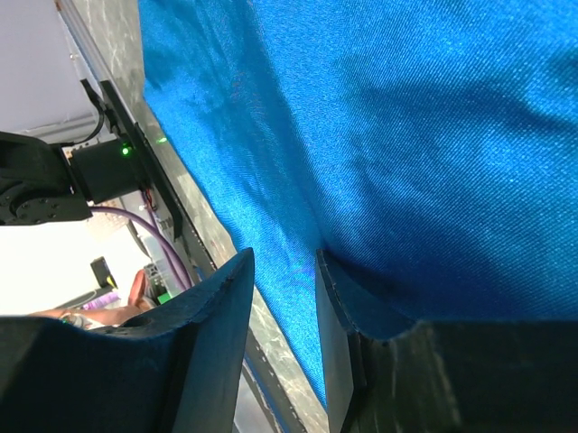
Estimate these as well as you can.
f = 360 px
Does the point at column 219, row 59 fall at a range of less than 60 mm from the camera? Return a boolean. False
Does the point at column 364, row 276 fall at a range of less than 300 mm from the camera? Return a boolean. True
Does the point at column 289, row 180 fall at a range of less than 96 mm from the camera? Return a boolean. False
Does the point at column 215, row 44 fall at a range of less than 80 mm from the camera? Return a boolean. False
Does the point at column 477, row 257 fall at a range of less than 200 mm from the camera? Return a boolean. True
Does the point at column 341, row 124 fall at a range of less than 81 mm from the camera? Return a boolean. False
